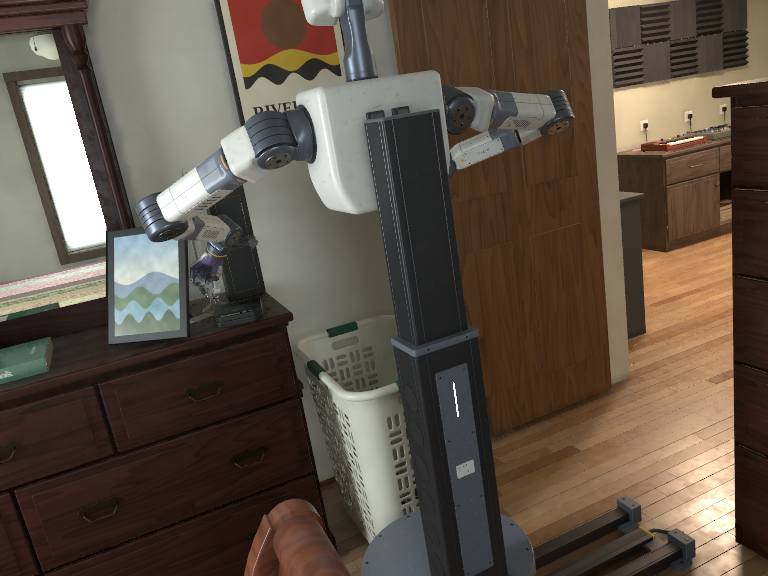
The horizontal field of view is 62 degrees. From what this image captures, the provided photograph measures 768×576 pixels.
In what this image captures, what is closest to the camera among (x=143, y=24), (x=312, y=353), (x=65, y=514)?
(x=65, y=514)

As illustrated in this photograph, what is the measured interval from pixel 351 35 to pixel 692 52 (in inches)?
199.01

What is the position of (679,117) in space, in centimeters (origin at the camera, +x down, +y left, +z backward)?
(-147.2, -255.2, -551.6)

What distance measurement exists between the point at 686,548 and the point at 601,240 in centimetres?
132.3

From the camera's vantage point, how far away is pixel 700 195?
4.964m

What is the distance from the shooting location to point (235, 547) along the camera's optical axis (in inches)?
76.50

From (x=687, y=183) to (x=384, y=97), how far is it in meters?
4.274

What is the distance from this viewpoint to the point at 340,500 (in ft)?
8.058

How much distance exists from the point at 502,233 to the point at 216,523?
1.481m

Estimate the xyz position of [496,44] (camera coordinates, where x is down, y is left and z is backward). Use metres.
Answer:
(-0.906, -0.419, -2.376)

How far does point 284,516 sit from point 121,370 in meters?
0.970

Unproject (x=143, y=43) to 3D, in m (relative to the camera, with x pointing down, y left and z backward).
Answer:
(-0.773, 0.761, -2.020)

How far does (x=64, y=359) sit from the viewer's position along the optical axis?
1783 millimetres

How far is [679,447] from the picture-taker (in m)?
2.439

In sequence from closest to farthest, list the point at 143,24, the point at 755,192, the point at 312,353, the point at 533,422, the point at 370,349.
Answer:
the point at 755,192
the point at 143,24
the point at 312,353
the point at 370,349
the point at 533,422

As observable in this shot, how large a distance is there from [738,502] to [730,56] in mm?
5012

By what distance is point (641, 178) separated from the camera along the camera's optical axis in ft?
16.401

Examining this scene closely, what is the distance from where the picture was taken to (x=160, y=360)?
1771 millimetres

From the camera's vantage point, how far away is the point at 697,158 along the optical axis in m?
4.879

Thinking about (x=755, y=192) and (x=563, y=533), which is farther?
(x=563, y=533)

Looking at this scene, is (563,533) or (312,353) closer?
(563,533)

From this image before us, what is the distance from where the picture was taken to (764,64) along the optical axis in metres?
5.811
